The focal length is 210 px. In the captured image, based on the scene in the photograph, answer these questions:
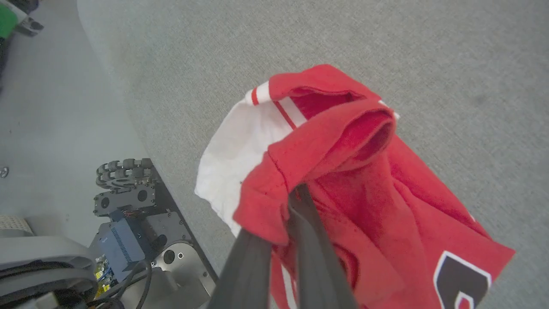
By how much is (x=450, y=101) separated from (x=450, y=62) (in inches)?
1.29

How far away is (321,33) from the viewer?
188 millimetres

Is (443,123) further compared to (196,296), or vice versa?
(196,296)

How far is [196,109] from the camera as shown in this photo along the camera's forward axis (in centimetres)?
21.8

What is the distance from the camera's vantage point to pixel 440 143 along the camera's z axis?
0.147m

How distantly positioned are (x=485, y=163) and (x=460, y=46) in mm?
93

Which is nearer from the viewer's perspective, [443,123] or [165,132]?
[443,123]

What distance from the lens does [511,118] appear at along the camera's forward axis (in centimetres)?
14.0

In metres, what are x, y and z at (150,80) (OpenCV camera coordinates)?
(-0.147, -0.086, 0.248)

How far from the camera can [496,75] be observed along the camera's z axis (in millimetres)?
148

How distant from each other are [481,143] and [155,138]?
0.293 m

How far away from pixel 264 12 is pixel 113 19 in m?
0.240

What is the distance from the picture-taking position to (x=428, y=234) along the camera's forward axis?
0.128m

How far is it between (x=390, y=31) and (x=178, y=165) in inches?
9.20

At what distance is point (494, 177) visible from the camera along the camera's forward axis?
0.136 meters

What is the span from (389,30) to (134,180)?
20.66 inches

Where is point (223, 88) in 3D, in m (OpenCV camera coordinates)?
(-0.050, -0.065, 0.209)

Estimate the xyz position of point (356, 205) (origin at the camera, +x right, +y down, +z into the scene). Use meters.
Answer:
(0.047, 0.030, 0.121)

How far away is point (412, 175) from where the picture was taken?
0.140m

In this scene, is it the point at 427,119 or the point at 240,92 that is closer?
the point at 427,119

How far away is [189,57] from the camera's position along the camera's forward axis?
0.756ft

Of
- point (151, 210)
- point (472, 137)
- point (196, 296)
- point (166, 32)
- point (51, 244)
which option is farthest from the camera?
point (151, 210)

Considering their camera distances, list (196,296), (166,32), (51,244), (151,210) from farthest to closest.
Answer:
(151,210) > (196,296) > (166,32) > (51,244)
